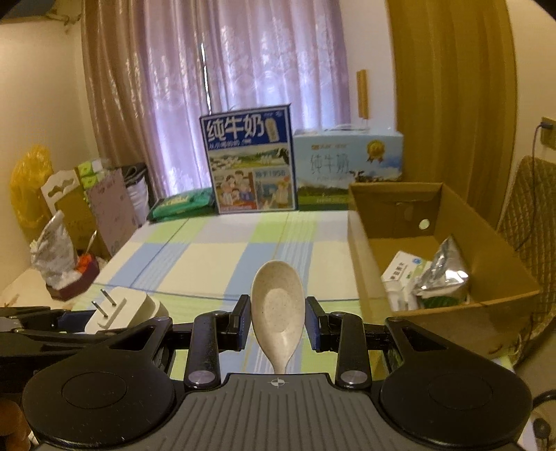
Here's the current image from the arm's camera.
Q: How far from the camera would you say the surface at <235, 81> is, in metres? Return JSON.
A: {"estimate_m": 1.343}
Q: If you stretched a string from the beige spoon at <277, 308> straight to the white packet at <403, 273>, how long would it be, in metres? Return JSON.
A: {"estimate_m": 0.332}
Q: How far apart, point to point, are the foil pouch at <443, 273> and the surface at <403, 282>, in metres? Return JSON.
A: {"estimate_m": 0.077}
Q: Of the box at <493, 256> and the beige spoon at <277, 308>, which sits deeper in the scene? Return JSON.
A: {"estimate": "box"}
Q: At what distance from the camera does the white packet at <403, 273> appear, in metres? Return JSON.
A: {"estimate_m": 0.399}
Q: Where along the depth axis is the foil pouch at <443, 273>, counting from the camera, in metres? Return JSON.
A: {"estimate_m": 0.316}
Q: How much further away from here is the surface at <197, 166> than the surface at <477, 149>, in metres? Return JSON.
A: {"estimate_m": 0.995}
